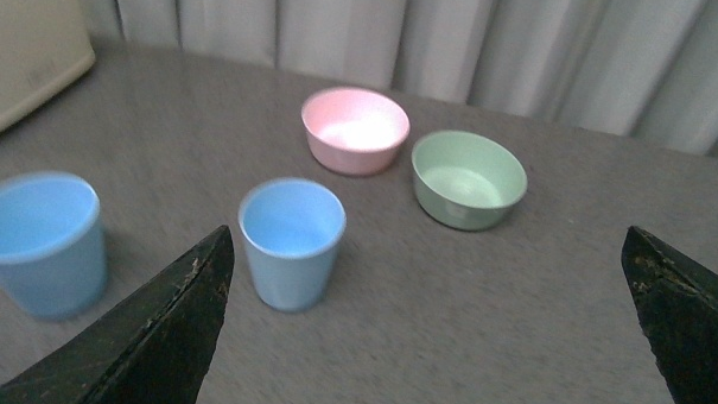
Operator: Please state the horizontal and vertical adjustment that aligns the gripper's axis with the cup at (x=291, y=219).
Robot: It's 8.3 cm to the left and 19.2 cm down.
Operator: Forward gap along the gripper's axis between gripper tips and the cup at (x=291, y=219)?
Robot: About 23.1 cm, forward only.
